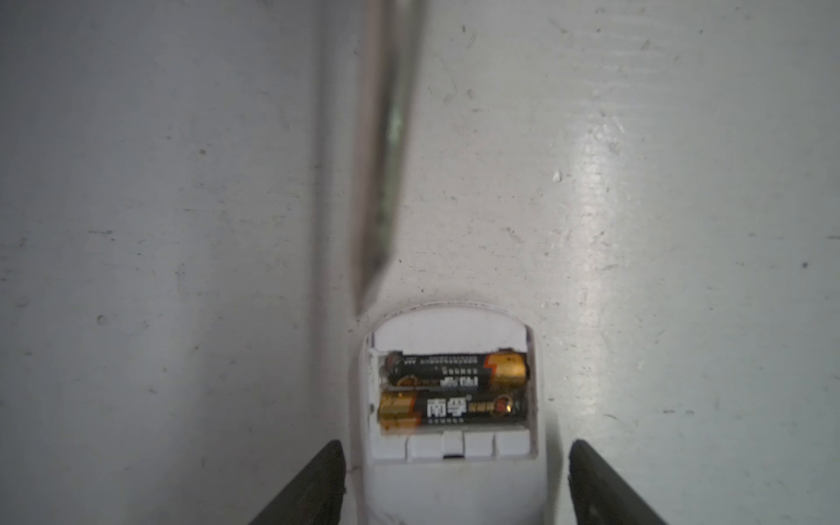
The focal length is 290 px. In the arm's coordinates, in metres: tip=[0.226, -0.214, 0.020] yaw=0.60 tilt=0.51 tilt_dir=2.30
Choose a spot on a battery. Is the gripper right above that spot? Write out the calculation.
Battery: at (497, 370)
Where the gripper would land: (448, 455)
Gap right in the image ≈ 0.014 m
Gap up in the image ≈ 0.026 m
Image right, in the arm's axes = (cos(yaw), sin(yaw)) = (cos(0.60), sin(0.60)) = (0.825, 0.565)
Image up, in the arm's axes = (-sin(yaw), cos(yaw)) = (-0.565, 0.825)
Move = gap right × image right + gap up × image up = 0.014 × (0.825, 0.565) + 0.026 × (-0.565, 0.825) = (-0.003, 0.029) m
Goal = tip + move = (0.226, -0.214) + (-0.003, 0.029) = (0.223, -0.185) m
Length of the move = √((-0.003)² + 0.029²) = 0.029 m
Lined up (within 0.02 m)? 0.029 ≥ 0.02, so no
